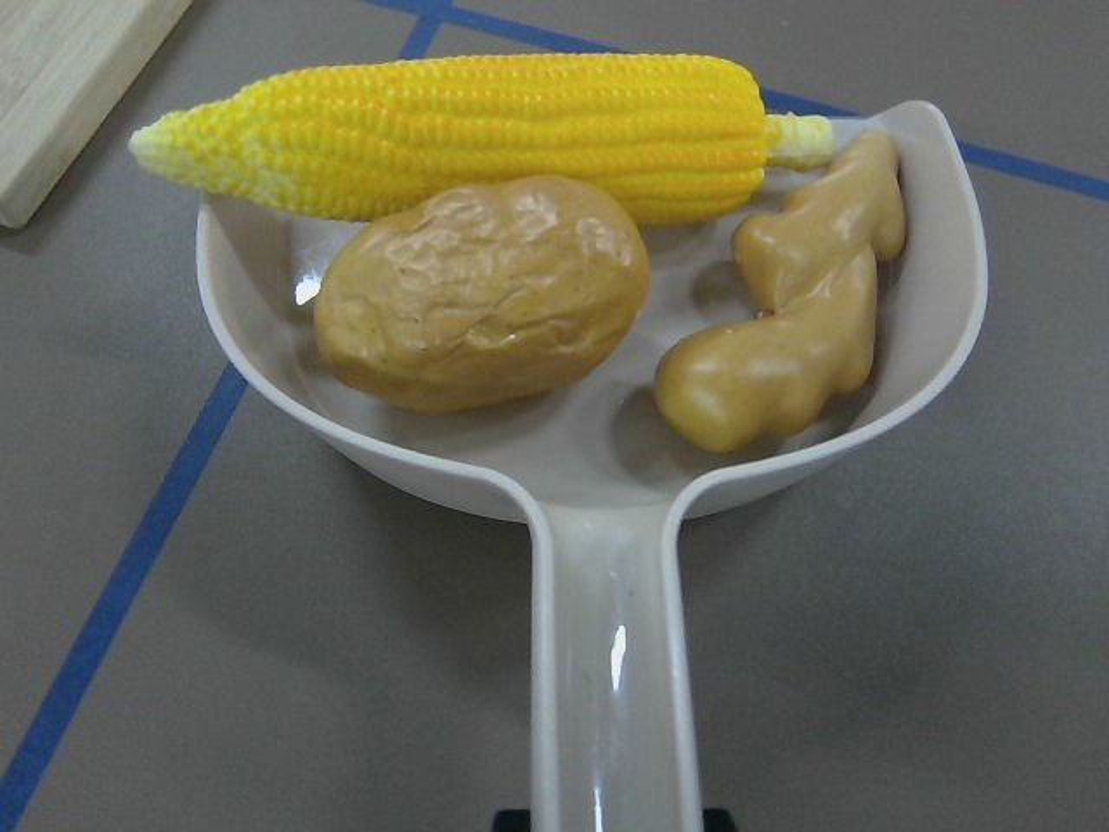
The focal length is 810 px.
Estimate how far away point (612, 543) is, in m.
0.168
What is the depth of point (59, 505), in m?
0.247
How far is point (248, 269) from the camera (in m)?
0.229
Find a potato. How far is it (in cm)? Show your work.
Position in the image: (482, 295)
Edge pixels: (316, 332), (648, 256)
Apparent size = √((648 - 316)² + (332 - 256)²) = 341 px
True size ≈ 8.7 cm
Distance from the camera = focal length × true size / apparent size = 810 × 8.7 / 341 = 20.7 cm
